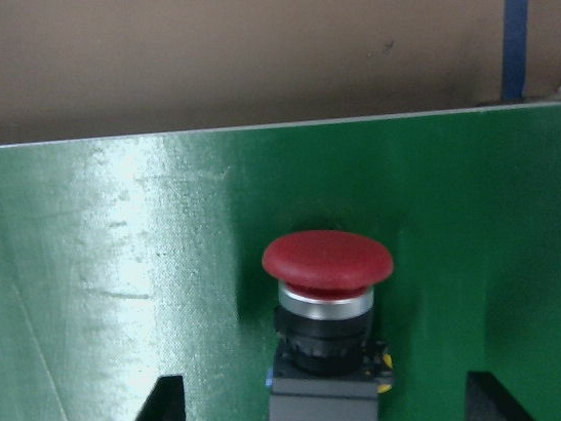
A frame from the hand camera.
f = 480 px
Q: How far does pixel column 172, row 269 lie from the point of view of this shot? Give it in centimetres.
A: 17.3 cm
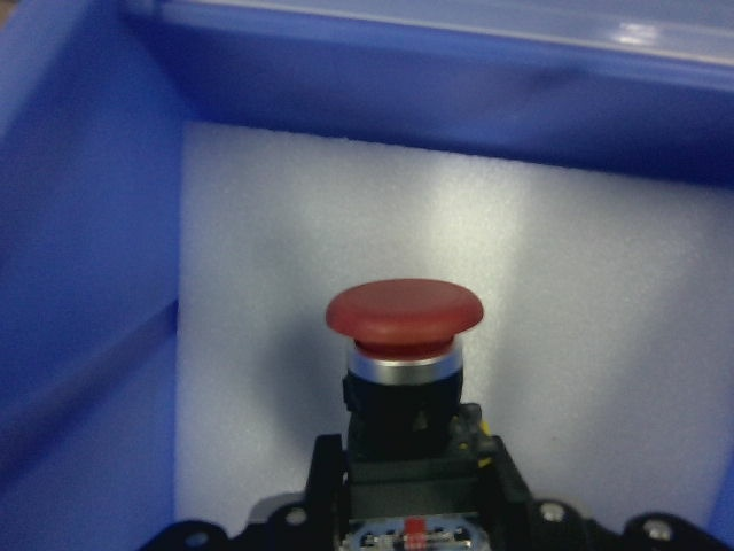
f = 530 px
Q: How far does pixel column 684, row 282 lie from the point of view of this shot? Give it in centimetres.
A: 15.5 cm
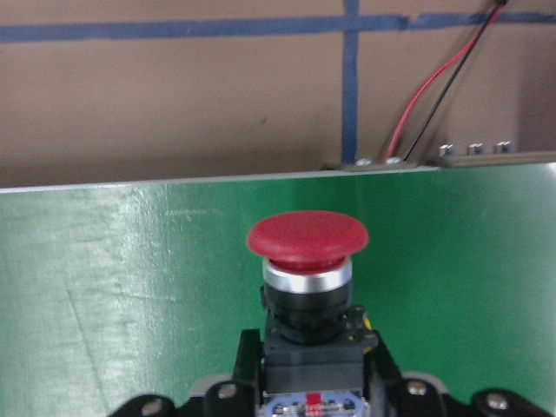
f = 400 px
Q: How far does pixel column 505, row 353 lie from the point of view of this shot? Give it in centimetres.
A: 21.3 cm
